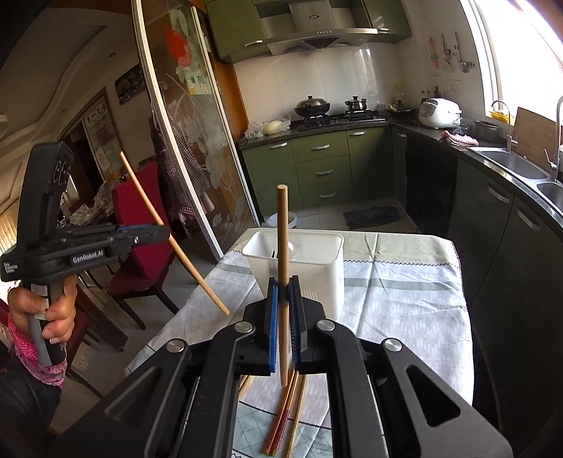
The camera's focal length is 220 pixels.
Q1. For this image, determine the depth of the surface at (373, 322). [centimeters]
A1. Around 33 cm

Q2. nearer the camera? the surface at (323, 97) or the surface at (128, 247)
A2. The surface at (128, 247)

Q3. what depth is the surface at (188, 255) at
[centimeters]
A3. Around 199 cm

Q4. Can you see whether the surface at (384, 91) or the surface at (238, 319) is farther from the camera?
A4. The surface at (384, 91)

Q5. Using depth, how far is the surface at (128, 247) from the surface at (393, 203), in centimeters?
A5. Around 204 cm

